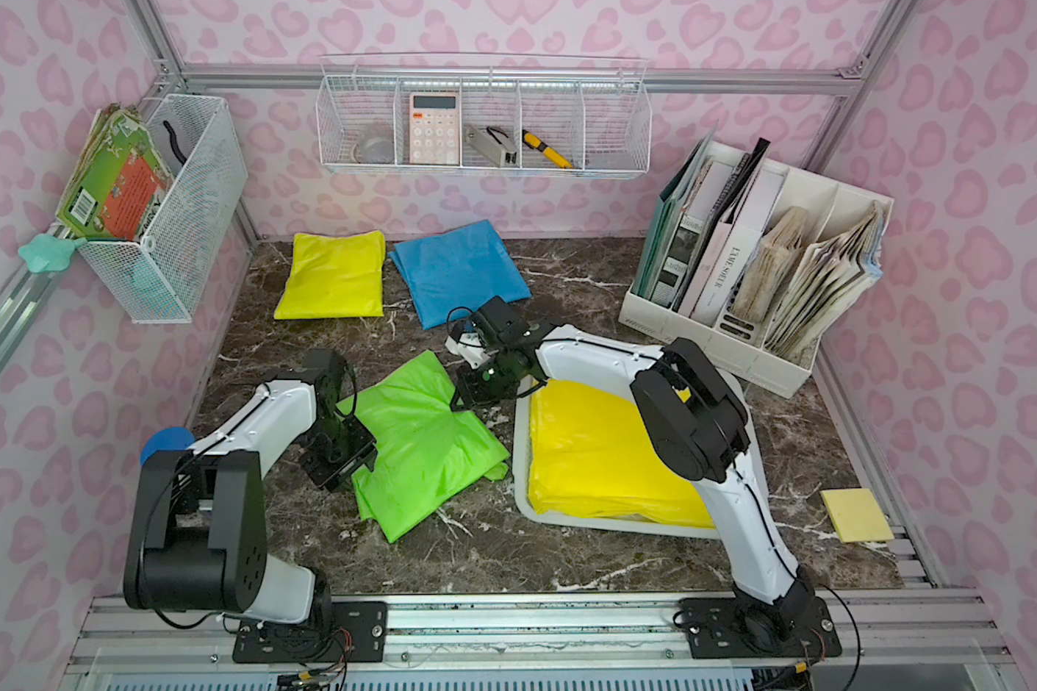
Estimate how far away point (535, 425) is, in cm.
85.8
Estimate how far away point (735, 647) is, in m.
0.732
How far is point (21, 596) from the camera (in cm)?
66.6
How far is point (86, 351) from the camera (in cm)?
78.1
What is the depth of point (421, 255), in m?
1.173
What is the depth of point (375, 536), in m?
0.833
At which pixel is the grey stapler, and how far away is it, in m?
(500, 149), 0.908 m
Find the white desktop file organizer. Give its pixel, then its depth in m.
(746, 257), 0.907 m
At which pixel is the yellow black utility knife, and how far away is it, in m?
(531, 139), 1.014 m
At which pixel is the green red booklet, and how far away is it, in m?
(121, 175), 0.748 m
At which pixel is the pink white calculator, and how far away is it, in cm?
(433, 114), 96.6 cm
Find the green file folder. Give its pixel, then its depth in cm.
(669, 206), 85.8 cm
